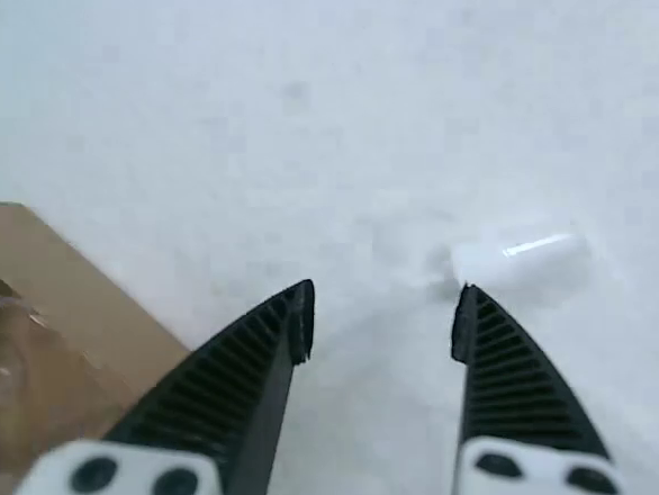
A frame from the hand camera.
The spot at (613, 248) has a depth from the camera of 18.4cm.
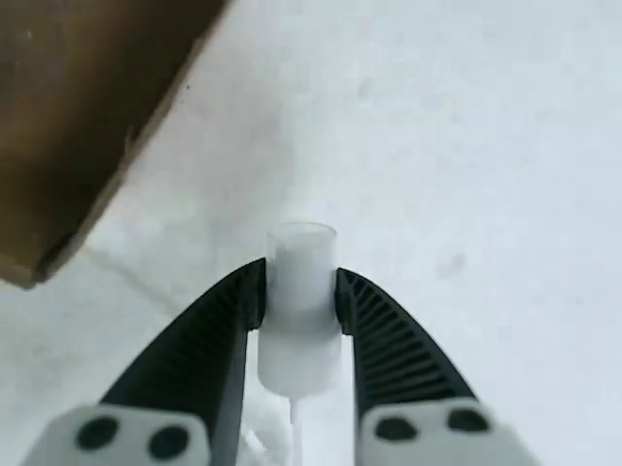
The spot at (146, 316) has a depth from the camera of 15.6cm.
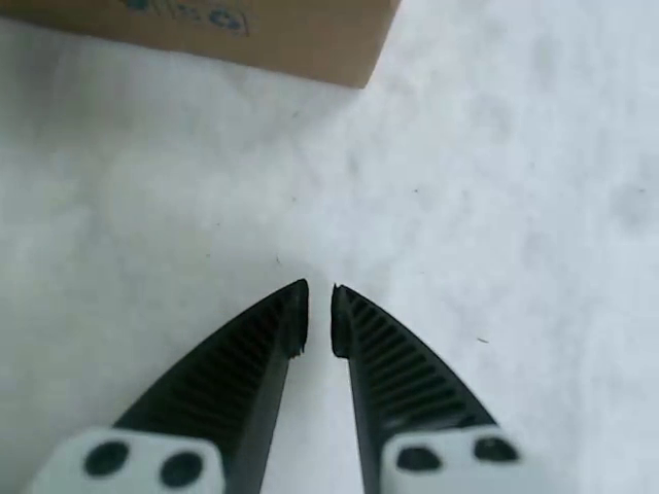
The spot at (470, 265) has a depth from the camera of 14.6cm.
